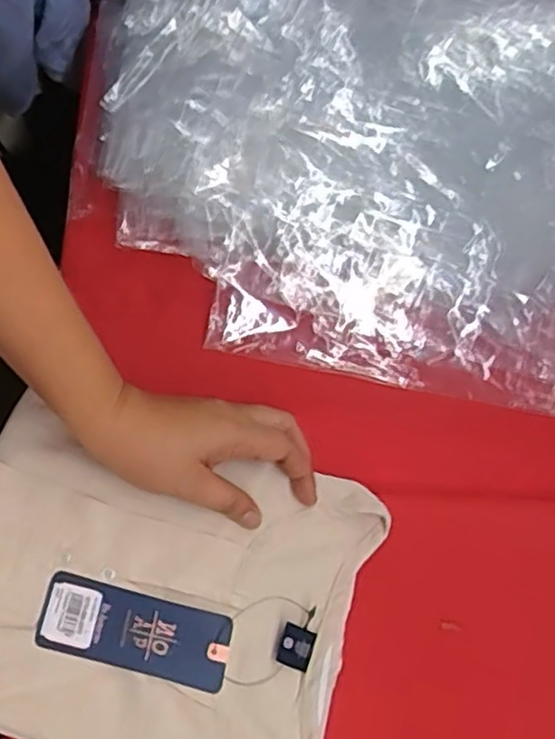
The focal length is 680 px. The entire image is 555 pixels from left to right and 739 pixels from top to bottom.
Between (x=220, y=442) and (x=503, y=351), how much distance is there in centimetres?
26.5

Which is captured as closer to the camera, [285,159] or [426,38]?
[285,159]

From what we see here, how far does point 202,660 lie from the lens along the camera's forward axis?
0.434 m

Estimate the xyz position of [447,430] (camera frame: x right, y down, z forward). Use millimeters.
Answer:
(122, 46, 549)

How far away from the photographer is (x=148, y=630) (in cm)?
43.2

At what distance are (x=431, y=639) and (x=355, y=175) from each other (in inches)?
14.14

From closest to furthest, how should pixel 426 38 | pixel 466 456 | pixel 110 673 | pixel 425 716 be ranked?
pixel 110 673 < pixel 425 716 < pixel 466 456 < pixel 426 38

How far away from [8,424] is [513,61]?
54.9cm

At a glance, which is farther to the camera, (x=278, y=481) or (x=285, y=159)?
(x=285, y=159)

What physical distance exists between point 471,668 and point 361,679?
73 mm

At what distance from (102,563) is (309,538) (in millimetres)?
142

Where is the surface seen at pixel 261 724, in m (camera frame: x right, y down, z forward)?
(-0.014, 0.218, 0.428)

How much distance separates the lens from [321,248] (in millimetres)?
570

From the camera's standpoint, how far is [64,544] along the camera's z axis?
0.438 metres

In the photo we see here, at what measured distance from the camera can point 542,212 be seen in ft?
1.990

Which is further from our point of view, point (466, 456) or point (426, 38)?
point (426, 38)

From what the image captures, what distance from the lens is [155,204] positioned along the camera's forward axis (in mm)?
565

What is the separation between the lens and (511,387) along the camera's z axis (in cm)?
57.0

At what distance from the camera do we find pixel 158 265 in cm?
55.8

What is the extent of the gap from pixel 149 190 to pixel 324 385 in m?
0.217

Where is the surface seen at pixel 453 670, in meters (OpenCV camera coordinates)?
(0.110, 0.200, 0.486)

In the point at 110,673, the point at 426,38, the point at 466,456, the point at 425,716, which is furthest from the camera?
the point at 426,38

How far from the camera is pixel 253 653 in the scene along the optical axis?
444 mm
